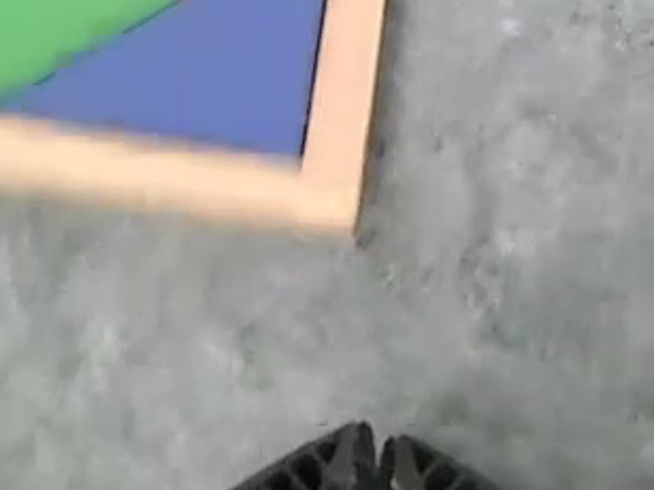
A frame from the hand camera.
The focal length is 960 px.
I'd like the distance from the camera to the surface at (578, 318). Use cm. Roughly 15.7 centimeters.
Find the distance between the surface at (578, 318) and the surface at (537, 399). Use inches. Looks like 0.6 inches.
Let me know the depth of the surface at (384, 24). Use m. It's about 0.172 meters away.
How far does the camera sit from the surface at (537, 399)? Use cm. It's 15.2 centimeters away.
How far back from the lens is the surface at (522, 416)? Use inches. That's 6.0 inches.
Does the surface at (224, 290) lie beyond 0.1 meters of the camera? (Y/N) Y
